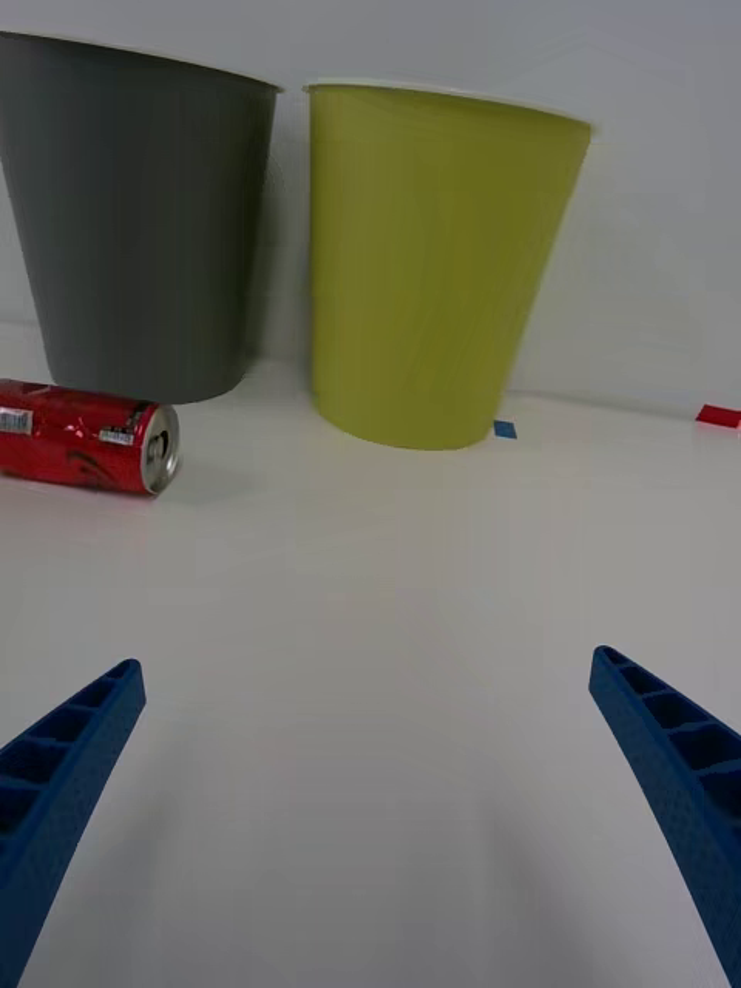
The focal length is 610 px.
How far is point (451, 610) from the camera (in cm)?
30.0
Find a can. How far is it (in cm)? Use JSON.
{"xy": [50, 434], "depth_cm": 32.5}
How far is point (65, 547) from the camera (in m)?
0.302
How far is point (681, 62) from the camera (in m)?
0.475
